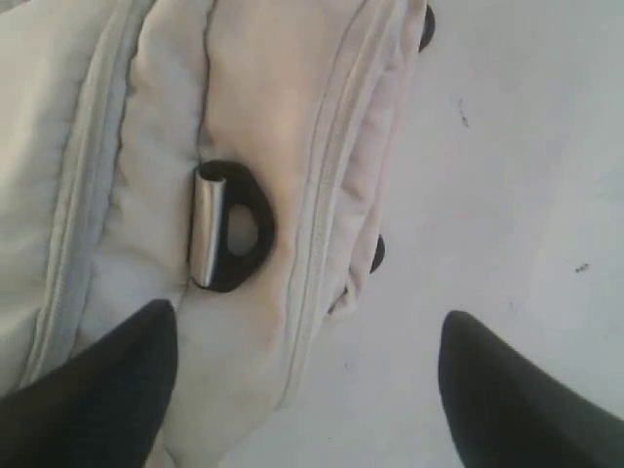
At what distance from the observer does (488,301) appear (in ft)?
0.892

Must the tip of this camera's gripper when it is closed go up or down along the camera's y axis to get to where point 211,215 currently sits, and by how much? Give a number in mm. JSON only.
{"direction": "up", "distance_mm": 31}

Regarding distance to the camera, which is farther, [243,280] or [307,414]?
[307,414]

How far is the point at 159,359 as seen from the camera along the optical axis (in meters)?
0.106

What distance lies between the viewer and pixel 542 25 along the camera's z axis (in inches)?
10.11

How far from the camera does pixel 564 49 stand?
0.833 feet

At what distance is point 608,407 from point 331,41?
0.242 m

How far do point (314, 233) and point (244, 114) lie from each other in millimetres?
46

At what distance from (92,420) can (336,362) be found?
24.0 cm

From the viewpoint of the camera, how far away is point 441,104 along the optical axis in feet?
0.904

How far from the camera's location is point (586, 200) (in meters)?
0.254

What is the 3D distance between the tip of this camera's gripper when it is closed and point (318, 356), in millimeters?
195

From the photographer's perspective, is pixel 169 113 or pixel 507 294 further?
pixel 507 294

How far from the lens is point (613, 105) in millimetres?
248

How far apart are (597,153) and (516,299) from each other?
0.288ft

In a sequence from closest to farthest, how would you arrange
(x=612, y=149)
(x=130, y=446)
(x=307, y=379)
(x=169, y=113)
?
(x=130, y=446) → (x=169, y=113) → (x=612, y=149) → (x=307, y=379)

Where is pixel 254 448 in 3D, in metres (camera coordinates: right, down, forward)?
(-0.038, 0.158, 0.326)

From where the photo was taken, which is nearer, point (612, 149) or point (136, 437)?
point (136, 437)

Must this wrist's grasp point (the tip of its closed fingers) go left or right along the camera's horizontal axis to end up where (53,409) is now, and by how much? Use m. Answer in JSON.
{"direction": "left", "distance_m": 0.037}

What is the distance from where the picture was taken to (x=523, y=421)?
0.261 feet

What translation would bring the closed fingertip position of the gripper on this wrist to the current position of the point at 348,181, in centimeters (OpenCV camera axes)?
(1.3, -4.2, 4.0)

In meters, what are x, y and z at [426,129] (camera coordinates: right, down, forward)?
(0.067, -0.049, 0.279)

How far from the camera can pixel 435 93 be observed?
276 mm

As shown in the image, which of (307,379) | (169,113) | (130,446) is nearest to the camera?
(130,446)

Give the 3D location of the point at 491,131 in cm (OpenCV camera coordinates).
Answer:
(10.0, -4.6, 26.8)

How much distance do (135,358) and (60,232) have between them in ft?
0.315

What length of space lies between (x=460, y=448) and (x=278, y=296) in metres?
0.082
